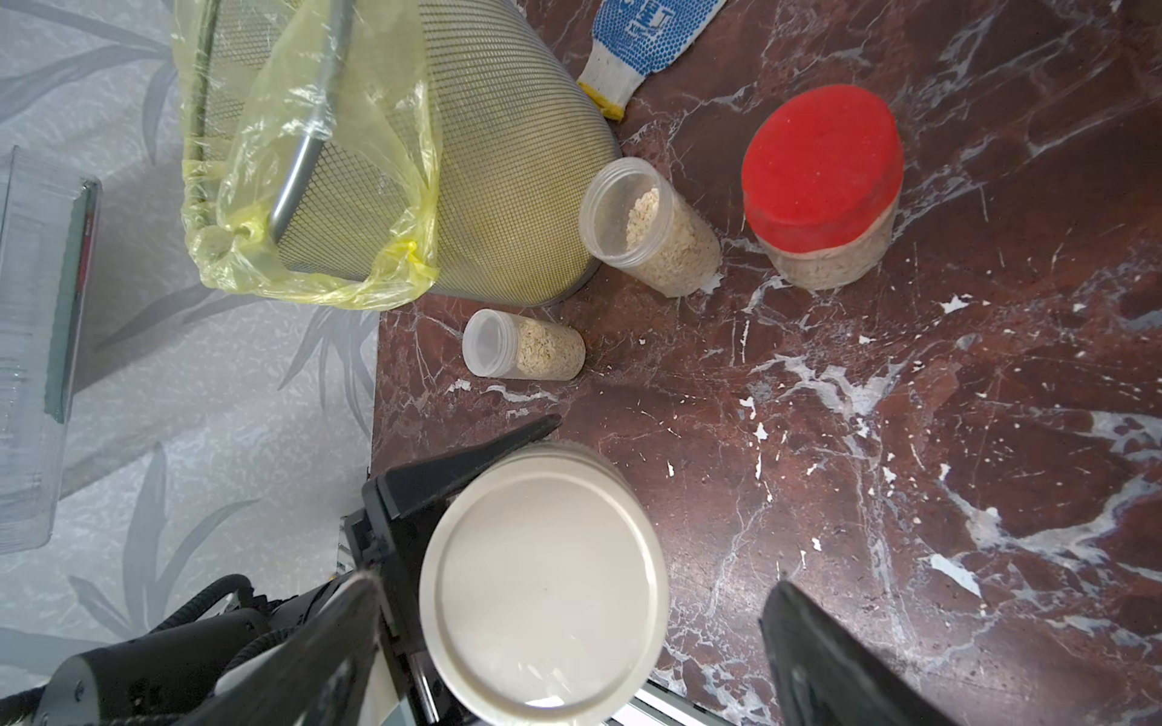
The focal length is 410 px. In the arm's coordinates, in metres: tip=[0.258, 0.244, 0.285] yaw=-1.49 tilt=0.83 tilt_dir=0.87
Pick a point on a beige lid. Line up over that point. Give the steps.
Beige lid: pixel (542, 581)
Spot straight below the gripper: (648, 550)
Error right in the picture ~ -0.030 m
Error up in the picture ~ -0.011 m
Picture right, in the arm's axes = (cos(yaw), sin(yaw)) = (cos(-1.49), sin(-1.49)) = (0.081, -0.997)
Picture up, in the arm's axes = (-sin(yaw), cos(yaw)) = (0.997, 0.081)
Move = error right * picture right + error up * picture up = -0.030 * (0.081, -0.997) + (-0.011) * (0.997, 0.081) = (-0.013, 0.029) m
New position = tip + move = (0.258, 0.244) + (-0.013, 0.029) = (0.245, 0.273) m
Distance to move = sqrt((-0.013)**2 + 0.029**2) = 0.032 m
Lined up before the move (within 0.02 m)? 0.032 >= 0.02, so no
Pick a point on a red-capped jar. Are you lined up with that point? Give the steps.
Red-capped jar: pixel (825, 155)
Spot straight below the gripper: (648, 550)
Error right in the picture ~ 0.041 m
Error up in the picture ~ 0.153 m
Picture right, in the arm's axes = (cos(yaw), sin(yaw)) = (cos(-1.49), sin(-1.49)) = (0.081, -0.997)
Picture up, in the arm's axes = (-sin(yaw), cos(yaw)) = (0.997, 0.081)
Move = error right * picture right + error up * picture up = 0.041 * (0.081, -0.997) + 0.153 * (0.997, 0.081) = (0.156, -0.028) m
New position = tip + move = (0.258, 0.244) + (0.156, -0.028) = (0.414, 0.216) m
Distance to move = sqrt(0.156**2 + (-0.028)**2) = 0.158 m
Lined up (within 0.02 m)? 0.158 >= 0.02, so no
